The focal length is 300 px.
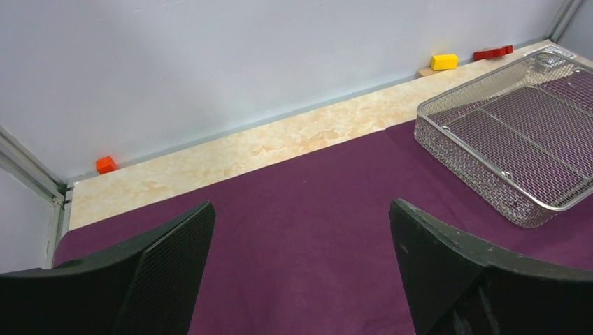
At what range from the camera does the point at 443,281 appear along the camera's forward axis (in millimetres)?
91

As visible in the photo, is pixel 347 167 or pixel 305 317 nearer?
pixel 305 317

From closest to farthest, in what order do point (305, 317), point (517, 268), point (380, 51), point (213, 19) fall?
1. point (517, 268)
2. point (305, 317)
3. point (213, 19)
4. point (380, 51)

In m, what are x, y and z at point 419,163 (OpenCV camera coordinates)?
(0.201, -0.007, 0.511)

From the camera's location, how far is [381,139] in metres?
0.555

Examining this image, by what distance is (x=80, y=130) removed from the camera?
19.70 inches

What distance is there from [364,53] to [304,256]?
1.397 ft

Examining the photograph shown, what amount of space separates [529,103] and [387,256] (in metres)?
0.454

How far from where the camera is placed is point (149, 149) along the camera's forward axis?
57.7 cm

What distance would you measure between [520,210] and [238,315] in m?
0.394

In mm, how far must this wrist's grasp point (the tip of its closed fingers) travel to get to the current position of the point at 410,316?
296

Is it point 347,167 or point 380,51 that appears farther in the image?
point 380,51

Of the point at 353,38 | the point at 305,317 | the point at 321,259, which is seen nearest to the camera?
the point at 305,317

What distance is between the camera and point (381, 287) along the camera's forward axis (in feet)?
1.262

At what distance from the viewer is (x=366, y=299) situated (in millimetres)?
376

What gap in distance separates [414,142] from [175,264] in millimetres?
512

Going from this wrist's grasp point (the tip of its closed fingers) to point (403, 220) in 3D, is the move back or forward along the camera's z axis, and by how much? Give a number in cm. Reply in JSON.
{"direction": "back", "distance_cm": 2.3}

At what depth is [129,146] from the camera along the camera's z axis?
21.94 inches

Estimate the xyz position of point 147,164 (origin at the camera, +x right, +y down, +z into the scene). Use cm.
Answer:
(-28.0, -0.6, 54.7)

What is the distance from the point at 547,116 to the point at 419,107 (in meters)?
0.277

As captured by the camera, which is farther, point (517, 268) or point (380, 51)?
point (380, 51)

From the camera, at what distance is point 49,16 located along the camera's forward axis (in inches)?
15.11

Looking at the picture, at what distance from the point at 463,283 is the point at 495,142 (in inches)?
21.56

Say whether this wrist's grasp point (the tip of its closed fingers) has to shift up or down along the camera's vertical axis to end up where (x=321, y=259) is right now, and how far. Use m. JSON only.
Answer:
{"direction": "down", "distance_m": 0.107}

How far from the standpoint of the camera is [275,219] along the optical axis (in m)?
0.458

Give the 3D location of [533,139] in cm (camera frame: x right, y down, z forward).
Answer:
(41.1, -4.9, 52.9)

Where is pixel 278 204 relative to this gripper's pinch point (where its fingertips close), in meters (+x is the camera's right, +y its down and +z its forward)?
(-0.036, 0.039, 0.325)
